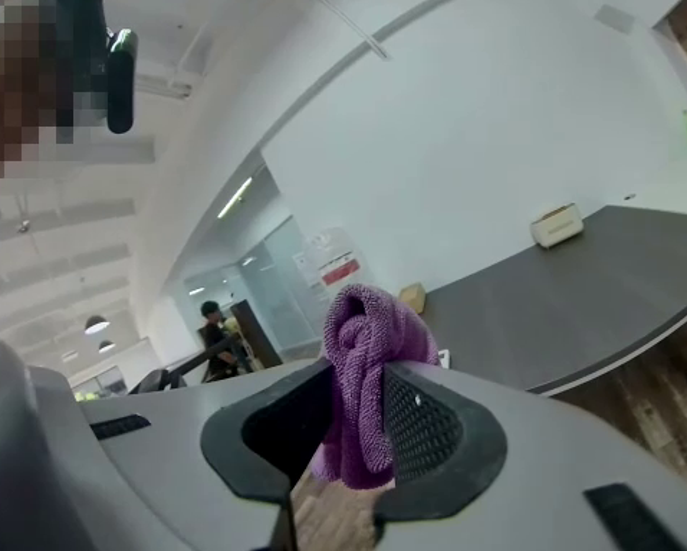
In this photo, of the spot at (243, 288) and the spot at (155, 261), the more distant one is the spot at (243, 288).
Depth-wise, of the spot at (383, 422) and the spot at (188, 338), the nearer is the spot at (383, 422).
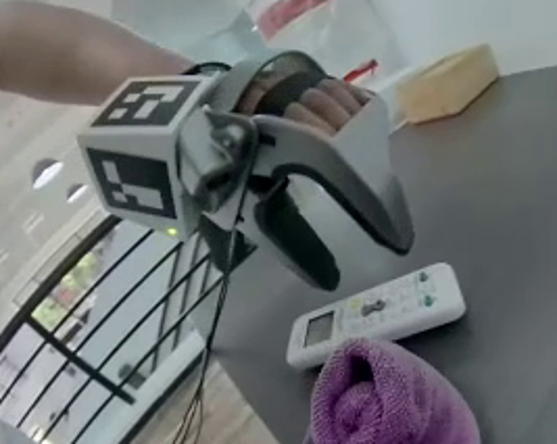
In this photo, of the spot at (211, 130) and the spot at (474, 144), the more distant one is the spot at (474, 144).
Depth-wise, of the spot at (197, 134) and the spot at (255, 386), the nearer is the spot at (197, 134).
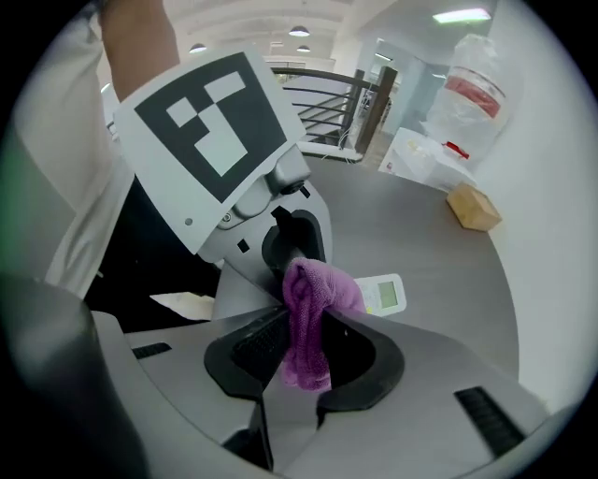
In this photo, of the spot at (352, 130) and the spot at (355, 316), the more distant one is the spot at (352, 130).
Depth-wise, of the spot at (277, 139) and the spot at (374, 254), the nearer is the spot at (277, 139).
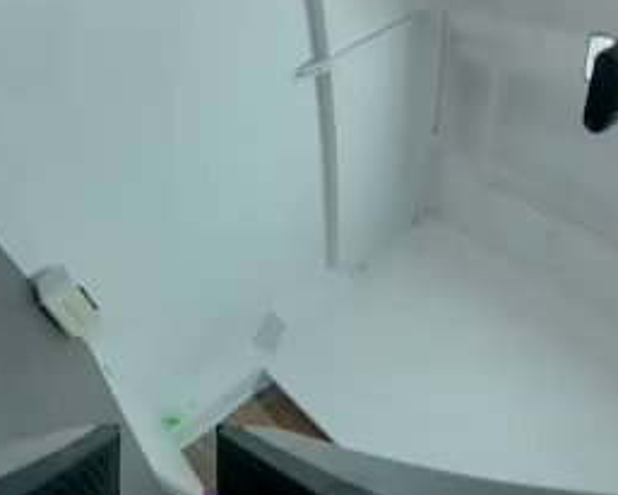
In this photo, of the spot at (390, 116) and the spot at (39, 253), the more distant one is the spot at (390, 116).
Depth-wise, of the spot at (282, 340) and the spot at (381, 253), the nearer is the spot at (282, 340).
